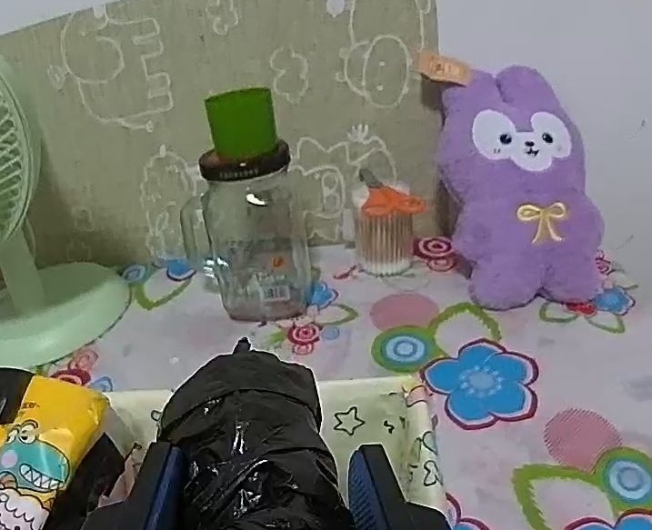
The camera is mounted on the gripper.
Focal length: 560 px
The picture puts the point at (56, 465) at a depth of 4.5 in.
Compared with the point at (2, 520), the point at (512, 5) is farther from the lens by 14.6 in.
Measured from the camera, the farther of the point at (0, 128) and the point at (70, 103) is the point at (70, 103).
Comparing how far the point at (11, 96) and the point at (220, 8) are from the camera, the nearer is the point at (11, 96).
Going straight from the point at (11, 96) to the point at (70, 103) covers 8.1 in.
